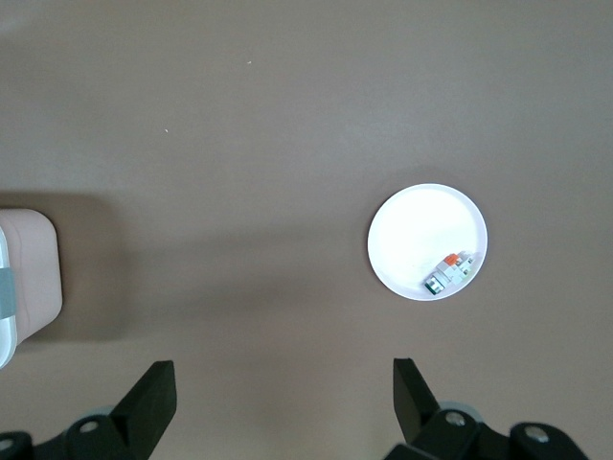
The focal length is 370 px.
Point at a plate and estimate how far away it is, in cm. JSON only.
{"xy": [428, 222], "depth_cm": 58.3}
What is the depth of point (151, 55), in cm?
56.8
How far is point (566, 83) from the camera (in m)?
0.552
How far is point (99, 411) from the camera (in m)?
0.655
